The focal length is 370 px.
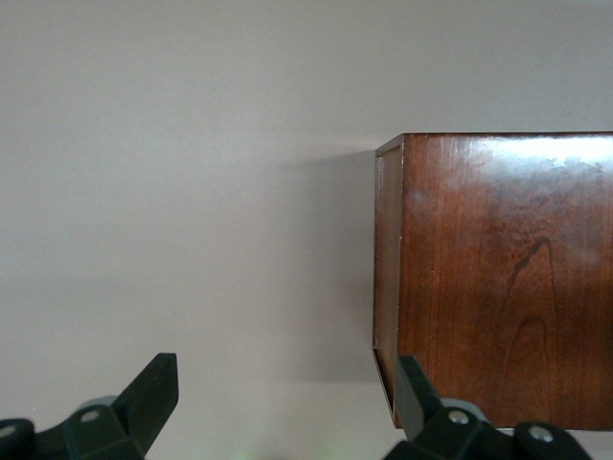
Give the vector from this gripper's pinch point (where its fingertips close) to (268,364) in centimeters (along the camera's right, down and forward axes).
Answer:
(-6.3, 17.1, 49.7)

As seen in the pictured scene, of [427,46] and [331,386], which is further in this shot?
[331,386]

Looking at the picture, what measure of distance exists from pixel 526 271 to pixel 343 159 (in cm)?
31.8

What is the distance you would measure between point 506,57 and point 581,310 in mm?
401

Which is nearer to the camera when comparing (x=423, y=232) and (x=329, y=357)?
(x=423, y=232)

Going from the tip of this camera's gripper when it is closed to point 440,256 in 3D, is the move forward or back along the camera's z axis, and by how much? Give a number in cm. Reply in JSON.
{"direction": "forward", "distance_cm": 24.6}

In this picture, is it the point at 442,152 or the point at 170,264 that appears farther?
the point at 170,264

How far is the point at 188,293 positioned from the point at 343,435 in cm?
38.1

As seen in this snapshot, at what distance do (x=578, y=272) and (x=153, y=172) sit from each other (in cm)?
61.9

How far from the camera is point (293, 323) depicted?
64.9cm

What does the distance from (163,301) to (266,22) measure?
1.632 ft

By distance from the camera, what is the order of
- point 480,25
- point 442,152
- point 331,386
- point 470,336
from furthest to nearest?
point 331,386, point 480,25, point 470,336, point 442,152

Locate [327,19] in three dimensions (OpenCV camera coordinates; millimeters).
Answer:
(28, -338, 581)

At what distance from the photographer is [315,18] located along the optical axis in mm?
582

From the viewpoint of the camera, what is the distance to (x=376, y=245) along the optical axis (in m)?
0.60

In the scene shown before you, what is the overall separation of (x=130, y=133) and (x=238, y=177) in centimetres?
19.6

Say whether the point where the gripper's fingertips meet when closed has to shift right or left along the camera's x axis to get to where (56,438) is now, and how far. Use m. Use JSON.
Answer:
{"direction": "left", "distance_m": 0.060}

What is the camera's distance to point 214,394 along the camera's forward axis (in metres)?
0.67

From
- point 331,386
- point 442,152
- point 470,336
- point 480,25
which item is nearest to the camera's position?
point 442,152

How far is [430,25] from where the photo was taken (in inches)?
22.70

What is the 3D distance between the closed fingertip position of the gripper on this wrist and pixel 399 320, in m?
0.28

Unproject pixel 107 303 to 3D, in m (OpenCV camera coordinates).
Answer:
(-0.360, 0.123, 0.658)

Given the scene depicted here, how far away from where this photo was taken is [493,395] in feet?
1.41

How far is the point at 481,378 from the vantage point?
0.43m

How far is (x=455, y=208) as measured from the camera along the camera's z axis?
40.3 centimetres

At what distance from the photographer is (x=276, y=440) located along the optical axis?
681 millimetres

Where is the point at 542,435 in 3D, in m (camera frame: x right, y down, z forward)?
(0.060, 0.051, 0.094)
